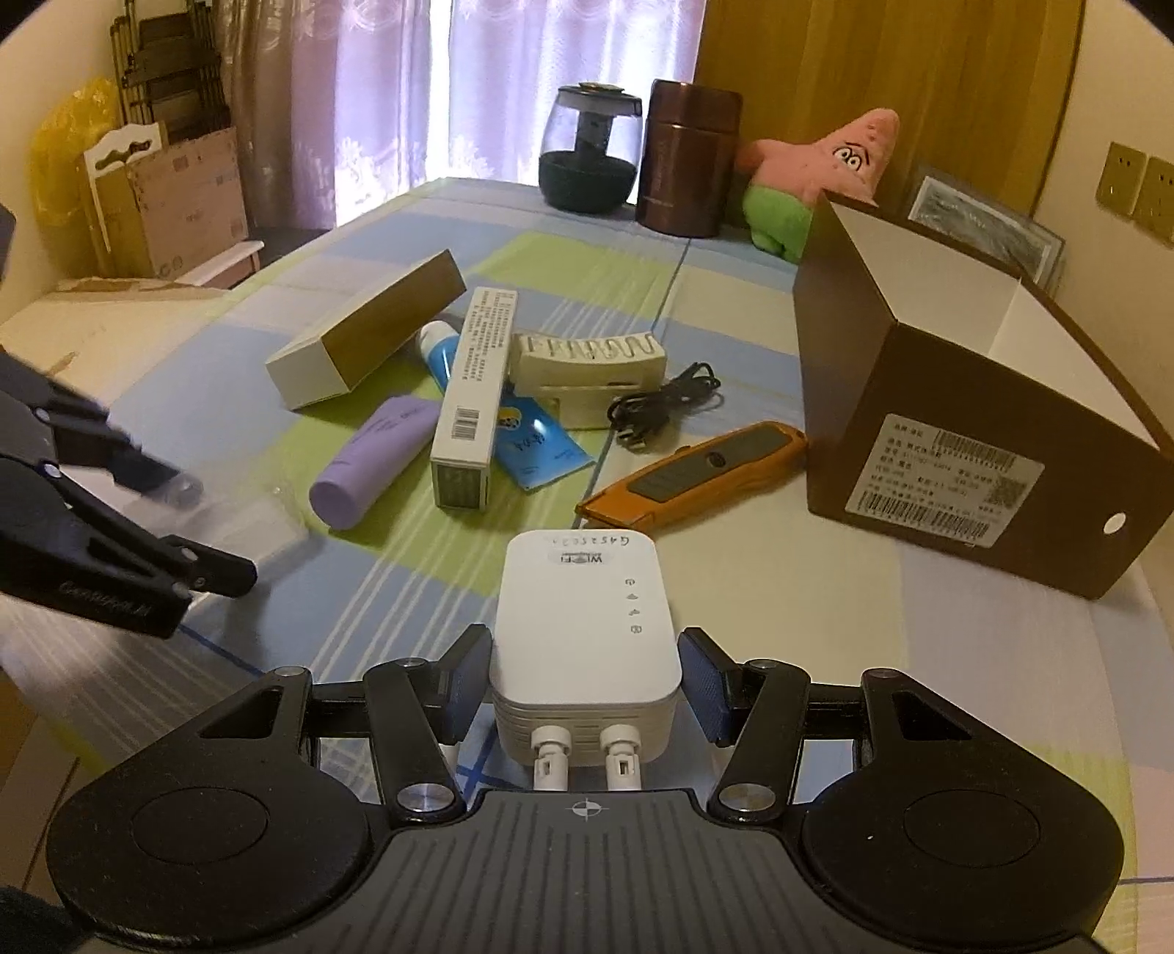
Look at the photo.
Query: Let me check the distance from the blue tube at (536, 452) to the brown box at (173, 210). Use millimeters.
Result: Approx. 1584 millimeters
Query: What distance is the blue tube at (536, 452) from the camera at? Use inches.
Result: Approx. 11.4 inches
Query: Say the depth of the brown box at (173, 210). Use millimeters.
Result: Approx. 1046 millimeters
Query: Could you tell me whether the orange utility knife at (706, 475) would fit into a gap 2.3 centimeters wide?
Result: No
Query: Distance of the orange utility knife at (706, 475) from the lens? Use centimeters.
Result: Approx. 26.9 centimeters
